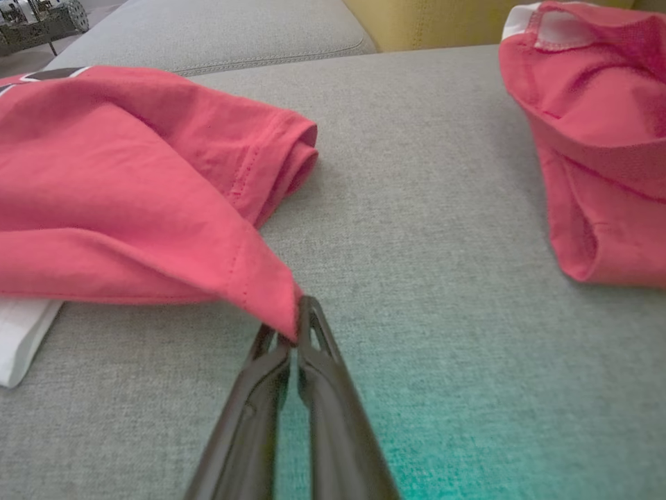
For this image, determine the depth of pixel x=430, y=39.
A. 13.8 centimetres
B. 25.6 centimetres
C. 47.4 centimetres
C. 47.4 centimetres

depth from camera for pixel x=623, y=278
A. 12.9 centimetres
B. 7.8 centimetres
A. 12.9 centimetres

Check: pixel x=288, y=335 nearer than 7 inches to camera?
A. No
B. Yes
B. Yes

